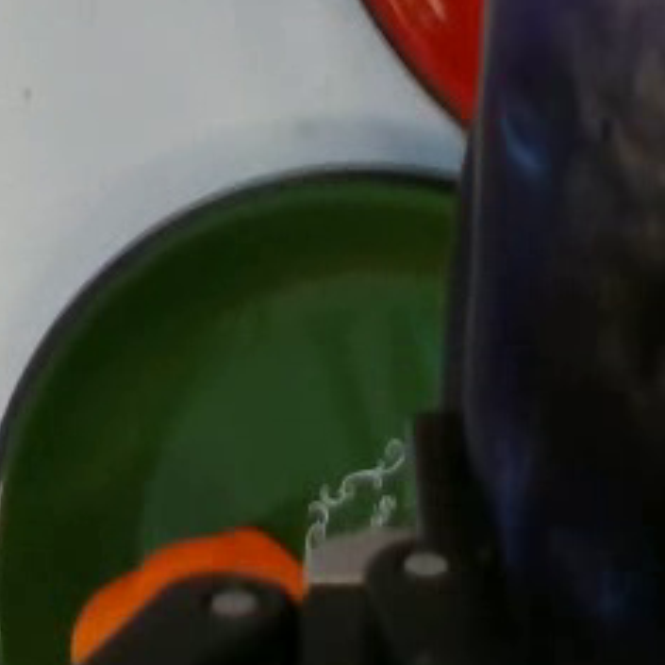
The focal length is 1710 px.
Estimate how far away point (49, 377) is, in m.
0.459
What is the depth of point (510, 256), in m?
0.149
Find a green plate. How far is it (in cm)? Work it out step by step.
Location: (239, 372)
Edge pixels: (127, 253), (267, 531)
Span in pixels = √((267 - 127)² + (531 - 253)²) = 311 px
Physical span ≈ 8.6 cm
Depth = focal length · physical span / span in pixels = 1710 · 8.6 / 311 = 47.3 cm
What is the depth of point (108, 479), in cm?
47.4
